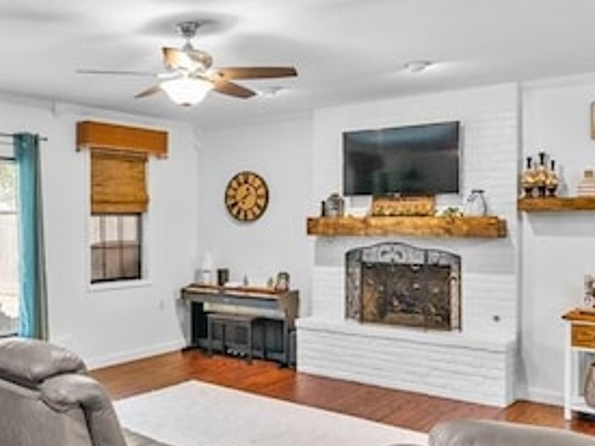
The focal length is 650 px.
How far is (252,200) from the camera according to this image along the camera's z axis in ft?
24.4

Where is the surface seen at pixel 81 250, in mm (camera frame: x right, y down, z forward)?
(-2175, 272, 6188)

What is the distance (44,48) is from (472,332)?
4274mm

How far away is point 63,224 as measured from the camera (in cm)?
601

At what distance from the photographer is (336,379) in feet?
20.6

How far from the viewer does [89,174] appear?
6292 millimetres

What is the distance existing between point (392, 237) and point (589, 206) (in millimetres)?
1671

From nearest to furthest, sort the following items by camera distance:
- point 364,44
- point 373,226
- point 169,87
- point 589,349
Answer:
point 169,87
point 364,44
point 589,349
point 373,226

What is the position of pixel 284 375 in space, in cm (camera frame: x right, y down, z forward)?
(-16, 147, 634)

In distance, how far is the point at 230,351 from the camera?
7143 millimetres

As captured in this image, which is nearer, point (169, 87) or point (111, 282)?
point (169, 87)

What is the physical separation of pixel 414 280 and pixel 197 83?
3.52m

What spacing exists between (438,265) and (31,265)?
3731 mm

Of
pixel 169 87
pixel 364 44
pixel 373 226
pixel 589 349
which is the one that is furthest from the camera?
pixel 373 226

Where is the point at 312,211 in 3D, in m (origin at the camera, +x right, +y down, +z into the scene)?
(0.11, -0.13, 6.95)

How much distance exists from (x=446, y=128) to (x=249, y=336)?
287 cm

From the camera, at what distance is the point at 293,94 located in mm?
5994

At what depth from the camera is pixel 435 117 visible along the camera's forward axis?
6245mm

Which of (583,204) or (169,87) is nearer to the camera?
(169,87)

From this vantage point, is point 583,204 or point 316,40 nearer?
point 316,40

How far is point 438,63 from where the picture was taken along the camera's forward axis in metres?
5.03

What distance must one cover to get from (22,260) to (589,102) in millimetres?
4909

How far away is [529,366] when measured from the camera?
19.6 ft
